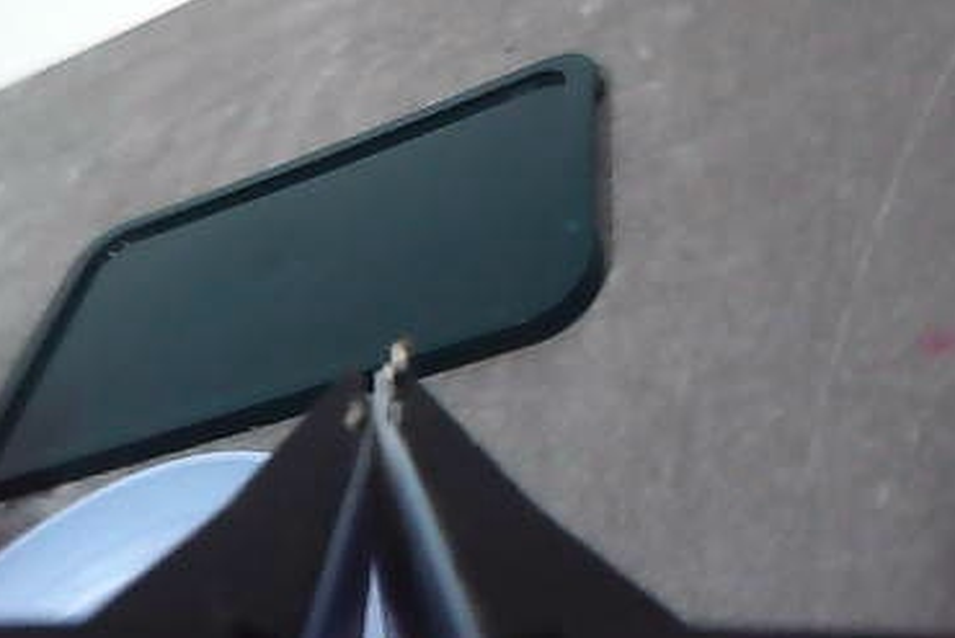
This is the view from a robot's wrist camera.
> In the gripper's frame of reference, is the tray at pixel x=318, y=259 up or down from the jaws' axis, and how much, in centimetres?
down by 12.1
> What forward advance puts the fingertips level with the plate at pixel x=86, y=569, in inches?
7.0
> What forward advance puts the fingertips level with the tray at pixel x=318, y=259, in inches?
11.9
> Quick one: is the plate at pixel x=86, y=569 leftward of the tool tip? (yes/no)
yes
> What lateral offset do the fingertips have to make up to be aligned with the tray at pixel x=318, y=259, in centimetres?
left by 2.3
